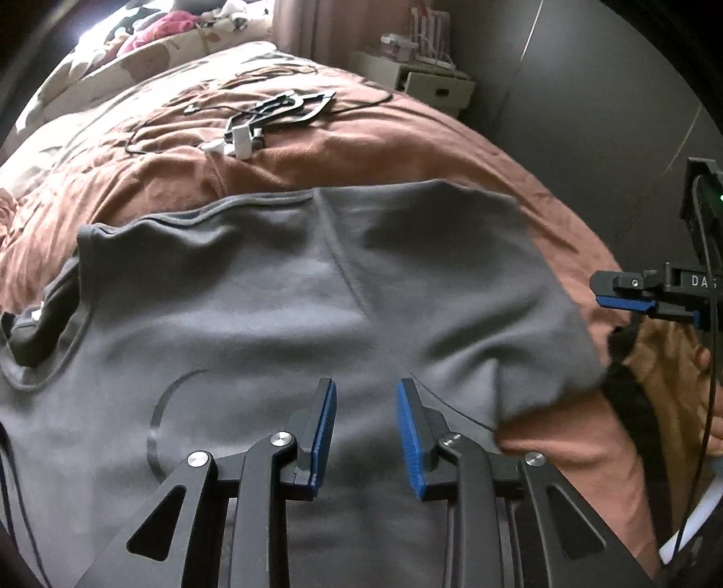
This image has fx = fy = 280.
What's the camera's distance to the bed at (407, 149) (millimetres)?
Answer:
approximately 216 millimetres
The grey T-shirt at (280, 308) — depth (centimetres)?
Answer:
approximately 16.1 centimetres
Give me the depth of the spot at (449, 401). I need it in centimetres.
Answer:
approximately 14.2 centimetres
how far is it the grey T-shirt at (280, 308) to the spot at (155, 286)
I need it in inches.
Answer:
approximately 3.9 inches
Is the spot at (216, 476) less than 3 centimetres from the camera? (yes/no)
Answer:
no
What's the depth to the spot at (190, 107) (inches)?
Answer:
approximately 10.9 inches
